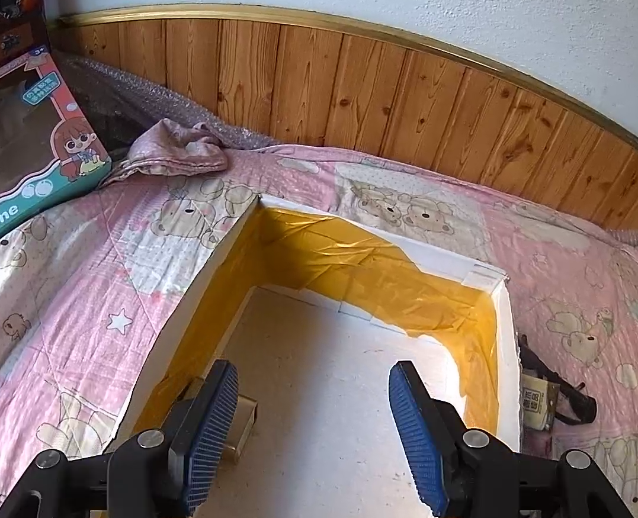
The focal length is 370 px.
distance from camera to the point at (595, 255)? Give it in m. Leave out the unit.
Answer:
0.550
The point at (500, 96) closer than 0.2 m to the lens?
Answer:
No
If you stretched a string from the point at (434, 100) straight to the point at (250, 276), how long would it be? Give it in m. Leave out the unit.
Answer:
0.385
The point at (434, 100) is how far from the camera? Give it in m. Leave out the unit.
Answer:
0.496
